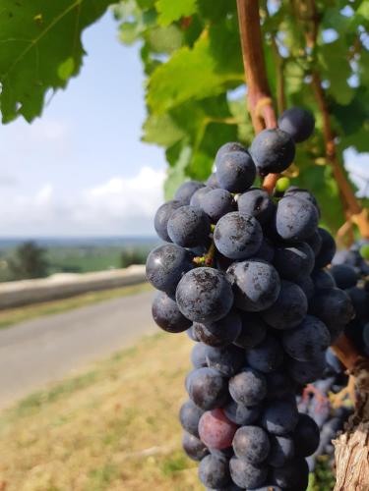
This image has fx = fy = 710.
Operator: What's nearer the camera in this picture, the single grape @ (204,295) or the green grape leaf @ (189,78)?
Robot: The single grape.
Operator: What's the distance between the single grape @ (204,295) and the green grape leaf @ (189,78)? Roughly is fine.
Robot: 5 inches.
